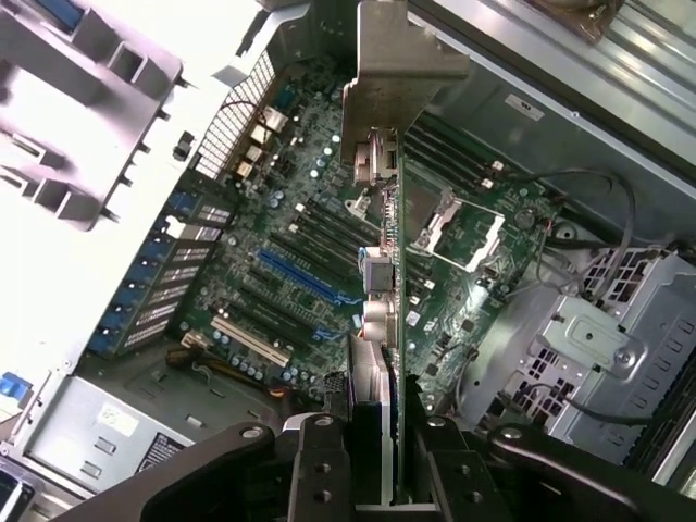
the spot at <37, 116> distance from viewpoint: 17.3 inches
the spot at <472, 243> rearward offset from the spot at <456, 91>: 2.9 inches
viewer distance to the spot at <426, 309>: 17.3 inches
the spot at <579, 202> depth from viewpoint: 17.1 inches
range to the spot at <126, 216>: 11.2 inches
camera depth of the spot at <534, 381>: 17.0 inches
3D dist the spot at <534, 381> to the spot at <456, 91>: 11.5 inches
